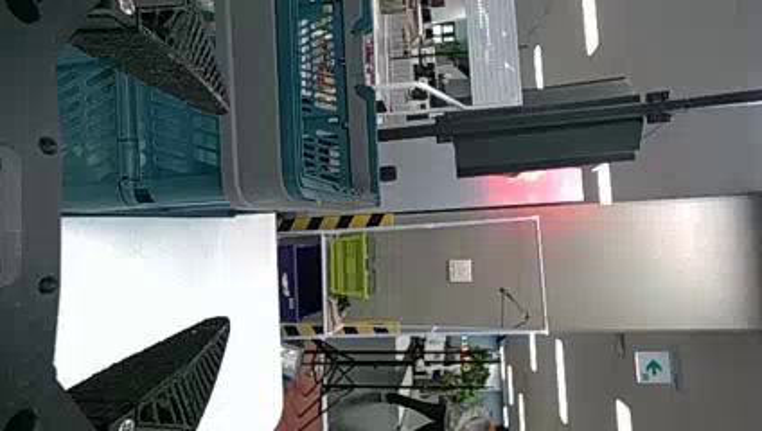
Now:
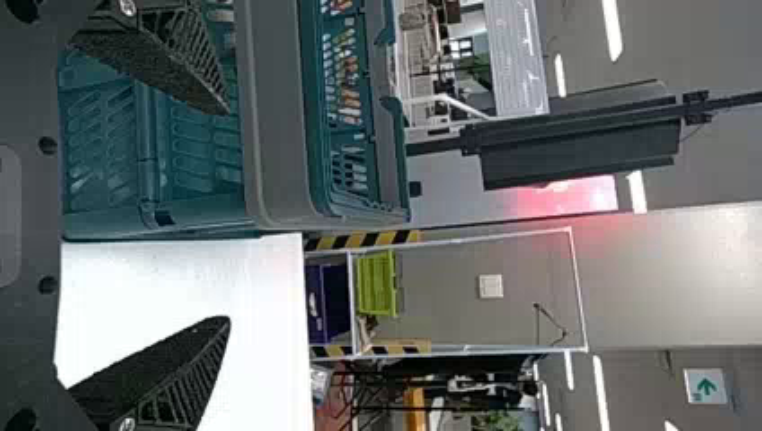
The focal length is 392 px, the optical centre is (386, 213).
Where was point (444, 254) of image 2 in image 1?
[417, 238]
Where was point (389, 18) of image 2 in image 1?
[366, 7]
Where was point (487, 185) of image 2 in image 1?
[460, 173]
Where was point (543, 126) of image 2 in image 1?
[515, 118]
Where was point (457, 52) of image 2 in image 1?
[439, 37]
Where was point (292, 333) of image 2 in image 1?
[263, 309]
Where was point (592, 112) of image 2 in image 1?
[562, 106]
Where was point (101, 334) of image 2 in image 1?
[77, 305]
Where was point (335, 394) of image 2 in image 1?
[305, 372]
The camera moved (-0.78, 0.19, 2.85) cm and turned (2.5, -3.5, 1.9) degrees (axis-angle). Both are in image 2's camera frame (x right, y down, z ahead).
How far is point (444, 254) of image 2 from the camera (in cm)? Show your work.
Match in image 1: (417, 238)
Lens distortion: small
Corrected for the turn = (417, 238) rotated by (-2.5, 3.5, -1.9) degrees = (443, 254)
Parallax in x = 443 − 444 = -1 px, too small to triangulate
Depth by eye ≈ 226.9 cm
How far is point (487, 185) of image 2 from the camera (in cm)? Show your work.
Match in image 1: (460, 173)
Lens distortion: small
Corrected for the turn = (460, 173) rotated by (-2.5, 3.5, -1.9) degrees = (484, 187)
Parallax in x = 484 − 487 = -3 px, too small to triangulate
Depth by eye ≈ 160.9 cm
